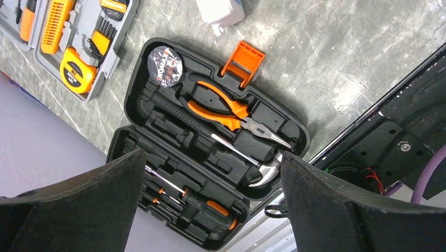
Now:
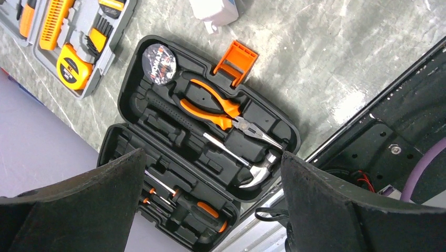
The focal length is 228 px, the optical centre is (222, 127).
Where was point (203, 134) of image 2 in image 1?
[211, 135]
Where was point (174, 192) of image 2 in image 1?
[183, 192]
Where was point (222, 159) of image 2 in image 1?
[231, 159]
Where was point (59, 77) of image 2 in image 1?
[63, 81]
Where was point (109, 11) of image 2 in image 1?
[111, 13]
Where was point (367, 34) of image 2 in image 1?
[377, 32]
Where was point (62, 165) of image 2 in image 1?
[70, 168]
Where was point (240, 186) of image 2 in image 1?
[249, 185]
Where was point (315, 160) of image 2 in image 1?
[323, 158]
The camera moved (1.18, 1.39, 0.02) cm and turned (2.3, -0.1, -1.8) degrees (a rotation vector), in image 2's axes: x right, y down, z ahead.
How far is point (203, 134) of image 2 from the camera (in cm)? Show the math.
In image 1: (211, 135)
Lens distortion: small
Without the rotation = (211, 135) rotated by (-2.3, 0.1, 1.8) degrees = (211, 144)
Shift in y = 144 - 134 = 10 px
Pixels from centre = 144 - 127 = 17 px
Depth = (focal length × move down - pixels from centre × move ahead) / shift = (228 × 1.39 - 17 × 0.02) / 10 = (316.92 - 0.34) / 10 = 316.58 / 10 = 31.7 cm
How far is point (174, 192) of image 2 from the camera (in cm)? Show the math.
In image 1: (183, 192)
Lens distortion: small
Without the rotation = (183, 192) rotated by (-2.3, 0.1, 1.8) degrees = (181, 201)
Shift in y = 201 - 192 = 9 px, too small to triangulate
Estimated depth ≈ 37.5 cm
